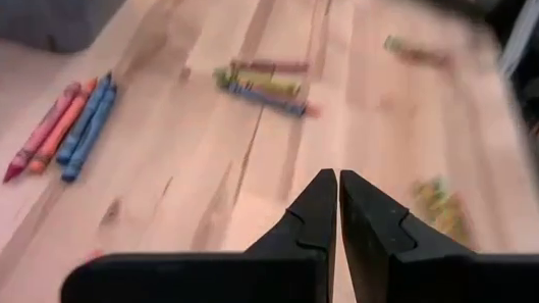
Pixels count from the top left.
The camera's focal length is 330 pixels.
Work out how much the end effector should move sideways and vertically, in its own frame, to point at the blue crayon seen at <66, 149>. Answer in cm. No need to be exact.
left: 19, down: 4
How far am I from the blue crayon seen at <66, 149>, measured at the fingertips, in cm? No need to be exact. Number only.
23
